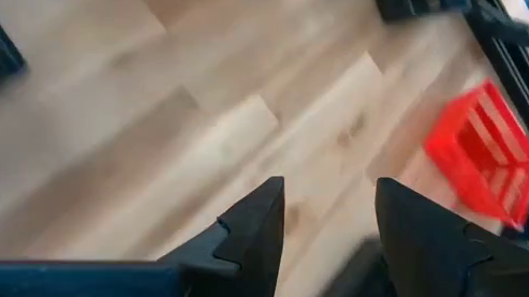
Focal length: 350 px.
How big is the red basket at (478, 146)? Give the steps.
Actual size: about 16.5 cm
Opposite edges: (450, 102), (524, 221)
Size in pixels = sqrt((524 - 450)^2 + (221 - 102)^2) = 140 px
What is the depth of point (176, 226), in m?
0.27
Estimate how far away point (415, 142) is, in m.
0.42
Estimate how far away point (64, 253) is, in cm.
23.0
